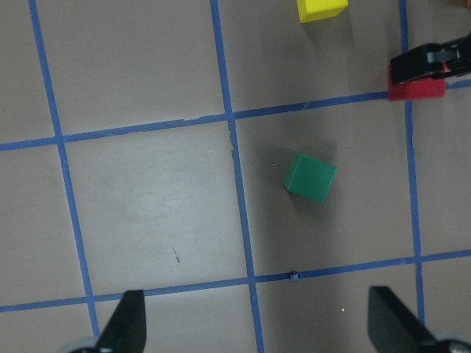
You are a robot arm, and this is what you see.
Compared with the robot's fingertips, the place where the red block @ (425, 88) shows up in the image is higher.
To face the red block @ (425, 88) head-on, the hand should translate 226 mm to the right and 116 mm up.
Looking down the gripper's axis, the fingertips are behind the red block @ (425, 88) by 296 mm.
